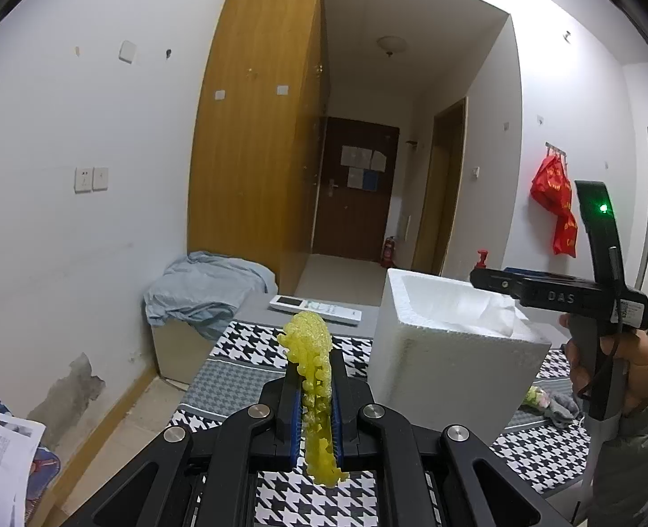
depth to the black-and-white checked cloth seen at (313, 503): 18.3 centimeters
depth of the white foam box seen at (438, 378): 22.4 centimeters
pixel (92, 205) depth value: 70.7 centimeters
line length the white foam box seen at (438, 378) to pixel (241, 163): 145.6 centimeters
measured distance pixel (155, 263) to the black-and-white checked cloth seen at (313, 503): 133.5 centimeters
